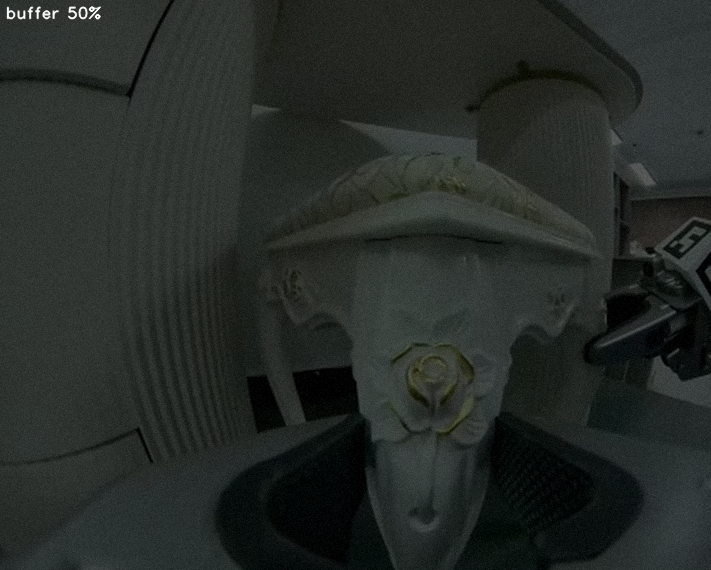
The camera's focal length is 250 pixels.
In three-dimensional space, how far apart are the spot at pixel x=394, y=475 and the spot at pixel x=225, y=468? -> Approximately 2.3 in.
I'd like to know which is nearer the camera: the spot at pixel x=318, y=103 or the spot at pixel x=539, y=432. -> The spot at pixel x=539, y=432.
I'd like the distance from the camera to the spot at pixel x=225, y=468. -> Approximately 2.4 in.
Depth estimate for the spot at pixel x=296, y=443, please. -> Approximately 2.9 in.
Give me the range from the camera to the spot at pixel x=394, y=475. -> Approximately 3.2 in.
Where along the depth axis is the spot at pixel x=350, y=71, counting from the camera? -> Approximately 16.8 in.
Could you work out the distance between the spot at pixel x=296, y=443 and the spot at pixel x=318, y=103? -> Approximately 26.5 in.
